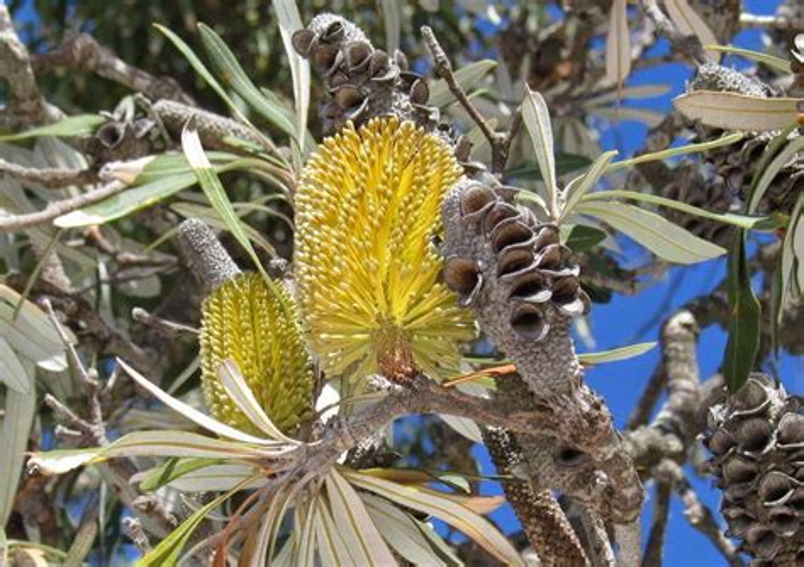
[request] Depth estimate for the surface at (574, 379), please.
[reply] 868 millimetres
[request] Estimate the real-world distance between the narrow green leaf at (691, 209) and the surface at (329, 280).
[reply] 152 millimetres
[request] depth of the narrow green leaf at (691, 209)
[reply] 924 millimetres
[request] In this picture, how far from the camera is the surface at (431, 265)?
[reply] 887 millimetres
[request] Give me the depth of the surface at (416, 370).
[reply] 892 millimetres
[request] What's the depth to the surface at (329, 280)?
[reply] 890 millimetres
